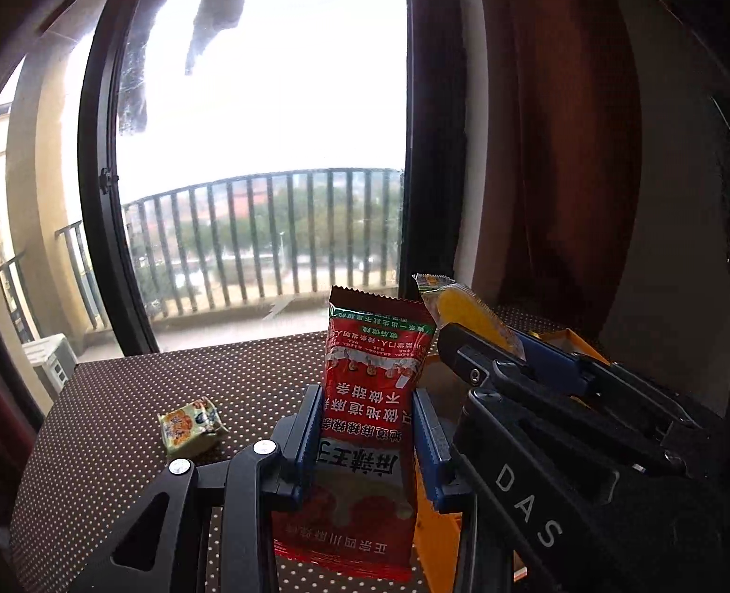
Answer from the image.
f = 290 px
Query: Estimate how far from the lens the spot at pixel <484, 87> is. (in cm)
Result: about 46.4 centimeters
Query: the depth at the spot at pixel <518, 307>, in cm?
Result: about 64.2 centimeters
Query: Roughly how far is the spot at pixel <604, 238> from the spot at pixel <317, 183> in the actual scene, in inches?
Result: about 26.0 inches
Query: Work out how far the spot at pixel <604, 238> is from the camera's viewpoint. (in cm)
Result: about 46.5 centimeters
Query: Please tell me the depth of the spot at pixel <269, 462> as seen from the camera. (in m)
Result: about 0.070 meters
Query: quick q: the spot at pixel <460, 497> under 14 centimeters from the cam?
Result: yep
